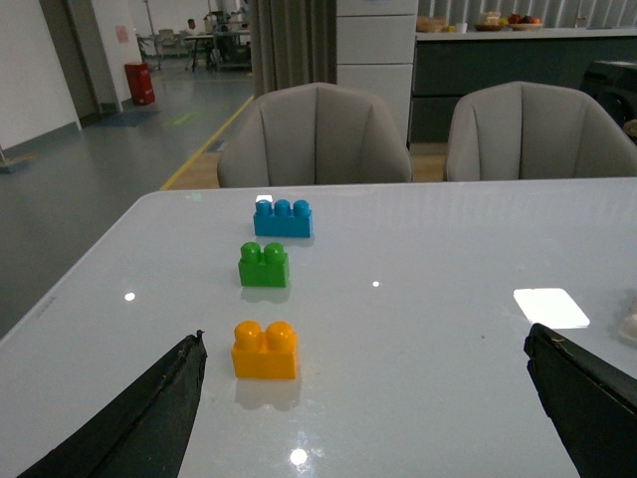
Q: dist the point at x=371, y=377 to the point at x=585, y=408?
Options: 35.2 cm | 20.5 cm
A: 35.2 cm
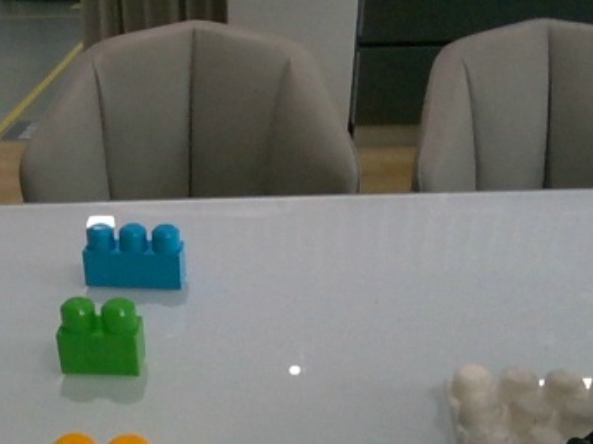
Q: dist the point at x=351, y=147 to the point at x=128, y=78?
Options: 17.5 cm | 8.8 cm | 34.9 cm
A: 34.9 cm
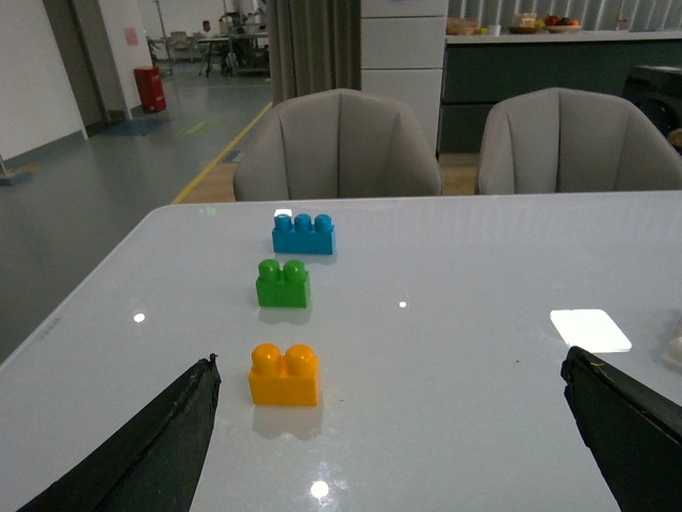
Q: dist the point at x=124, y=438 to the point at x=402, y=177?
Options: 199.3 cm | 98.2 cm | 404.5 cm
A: 98.2 cm
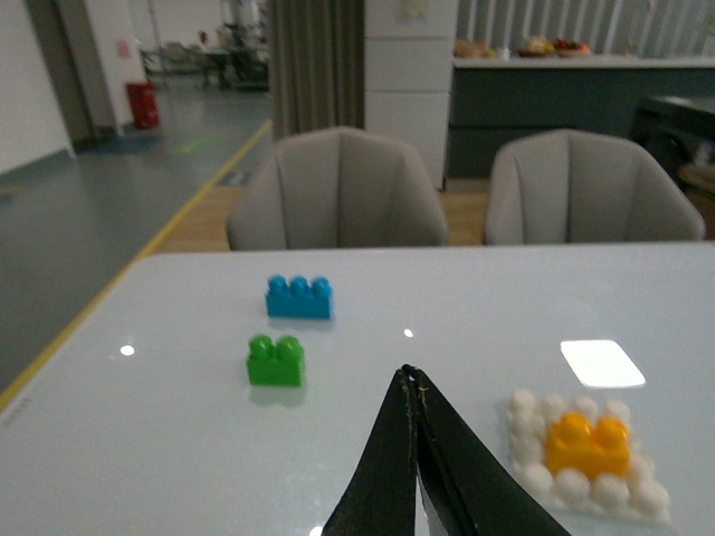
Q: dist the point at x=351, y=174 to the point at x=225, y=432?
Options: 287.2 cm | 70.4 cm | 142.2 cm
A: 70.4 cm
